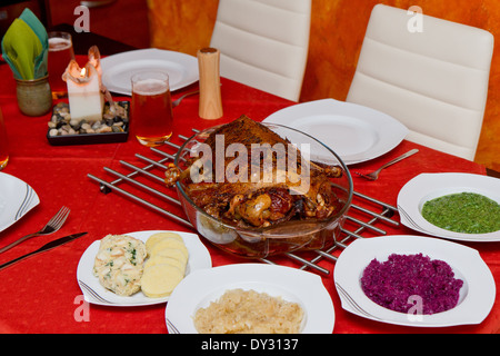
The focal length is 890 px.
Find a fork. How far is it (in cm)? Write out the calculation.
Position in the image: (387, 165)
Edges: (363, 177), (417, 149)
Span in the image = sqrt((417 - 363)^2 + (177 - 149)^2) = 61 px
Physical span ≈ 10.2 cm
Distance from the camera = focal length * physical span / span in the image = 890 * 10.2 / 61 = 148.8 cm
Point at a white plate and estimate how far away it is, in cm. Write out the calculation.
Position in the image: (257, 282)
Edges: (172, 293), (330, 297)
Span in the image = sqrt((330 - 172)^2 + (297 - 293)^2) = 158 px
Physical span ≈ 22.0 cm
Distance from the camera = focal length * physical span / span in the image = 890 * 22.0 / 158 = 123.9 cm
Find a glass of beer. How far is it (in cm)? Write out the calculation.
Position in the image: (151, 108)
Edges: (149, 71), (153, 146)
Span in the image = sqrt((153 - 149)^2 + (146 - 71)^2) = 75 px
Physical span ≈ 13.4 cm
Distance from the camera = focal length * physical span / span in the image = 890 * 13.4 / 75 = 159.0 cm
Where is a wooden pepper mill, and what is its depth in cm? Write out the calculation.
Position in the image: (209, 83)
Edges: (208, 48), (211, 119)
Span in the image = sqrt((211 - 208)^2 + (119 - 48)^2) = 71 px
Physical span ≈ 13.5 cm
Distance from the camera = focal length * physical span / span in the image = 890 * 13.5 / 71 = 169.2 cm
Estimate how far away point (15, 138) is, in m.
1.64
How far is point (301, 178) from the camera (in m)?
1.33
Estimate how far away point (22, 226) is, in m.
1.41
